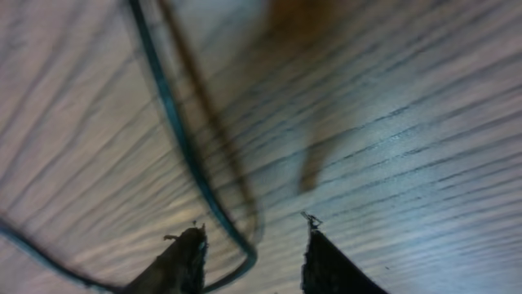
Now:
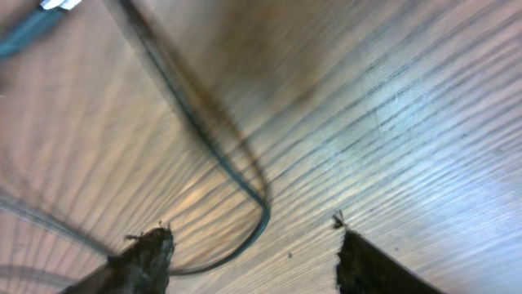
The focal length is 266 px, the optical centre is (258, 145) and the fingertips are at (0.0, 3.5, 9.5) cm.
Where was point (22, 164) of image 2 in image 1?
out of view
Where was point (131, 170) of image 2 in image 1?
[107, 171]
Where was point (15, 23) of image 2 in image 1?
out of view
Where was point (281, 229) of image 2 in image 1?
[277, 269]
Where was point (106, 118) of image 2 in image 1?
[91, 100]
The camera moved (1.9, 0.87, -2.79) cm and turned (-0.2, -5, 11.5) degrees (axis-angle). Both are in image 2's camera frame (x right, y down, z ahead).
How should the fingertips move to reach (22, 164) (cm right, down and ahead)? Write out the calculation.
Same point in image 1: out of view, so can't triangulate
Depth by eye ~ 14.7 cm
Right of the camera ~ -13.2 cm
Down from the camera ~ 1.1 cm
Offset = (right, down, depth) - fingertips = (-13.2, 1.1, 14.7) - (0.0, 3.5, 9.5) = (-13.2, -2.4, 5.2) cm
Would closing now pinch that exact spot? no
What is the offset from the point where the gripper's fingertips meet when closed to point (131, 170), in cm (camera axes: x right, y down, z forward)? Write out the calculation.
Same point in image 1: (107, 171)
Lens distortion: small
With the camera's turn undone = (107, 171) rotated by (0.2, 5, -11.5) degrees = (144, 195)
Parallax in y = 195 - 170 = 25 px
Pixels from centre = 195 - 145 = 50 px
Depth = (focal length * move down - pixels from centre * move ahead) / parallax = (266 * 0.87 - 50 * (-2.79)) / 25 = (231.42 - (-139.5)) / 25 = 370.92 / 25 = 14.8 cm
Right of the camera = (x - centre x) * depth / focal length = (131 - 258) * 14.8 / 266 = -7.1 cm
Down from the camera = (y - centre y) * depth / focal length = (170 - 145) * 14.8 / 266 = 1.4 cm
Offset = (right, down, depth) - fingertips = (-7.1, 1.4, 14.8) - (0.0, 3.5, 9.5) = (-7.1, -2.1, 5.3) cm
Would closing now pinch that exact spot? no
